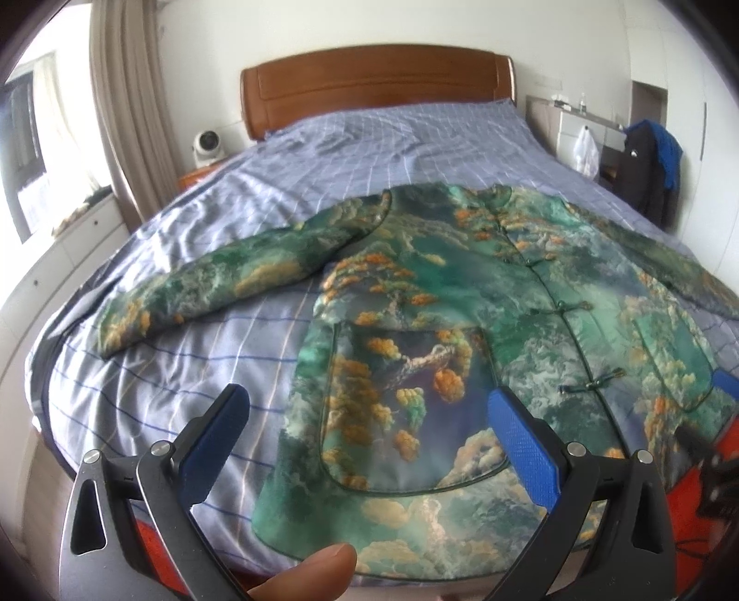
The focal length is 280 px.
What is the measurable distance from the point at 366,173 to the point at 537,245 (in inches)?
21.31

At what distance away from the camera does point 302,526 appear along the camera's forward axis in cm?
14.1

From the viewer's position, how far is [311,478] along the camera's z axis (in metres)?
0.167

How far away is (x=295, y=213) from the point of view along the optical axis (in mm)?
553

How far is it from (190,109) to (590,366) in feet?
8.711

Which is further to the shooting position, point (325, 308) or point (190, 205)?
point (190, 205)

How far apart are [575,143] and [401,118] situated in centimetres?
117.7

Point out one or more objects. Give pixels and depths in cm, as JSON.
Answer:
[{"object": "small white fan", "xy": [209, 147], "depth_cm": 166.0}, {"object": "bed", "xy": [351, 139], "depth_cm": 119.8}, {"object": "white bag", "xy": [585, 150], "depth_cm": 123.8}, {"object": "wooden headboard", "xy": [377, 74], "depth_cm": 139.0}]

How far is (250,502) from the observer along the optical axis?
0.174m

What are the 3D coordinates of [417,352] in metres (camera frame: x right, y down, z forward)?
(0.044, 0.040, 0.246)

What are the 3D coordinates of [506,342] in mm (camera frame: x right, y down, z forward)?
(130, 34, 244)

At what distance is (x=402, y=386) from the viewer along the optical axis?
22.5 centimetres

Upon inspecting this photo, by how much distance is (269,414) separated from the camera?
0.780 ft

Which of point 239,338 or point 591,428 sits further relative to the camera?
point 239,338

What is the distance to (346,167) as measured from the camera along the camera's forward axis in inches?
32.64

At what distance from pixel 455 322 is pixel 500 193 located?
43.6cm

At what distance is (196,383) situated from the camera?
10.68 inches

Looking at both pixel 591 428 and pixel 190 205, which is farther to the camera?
pixel 190 205
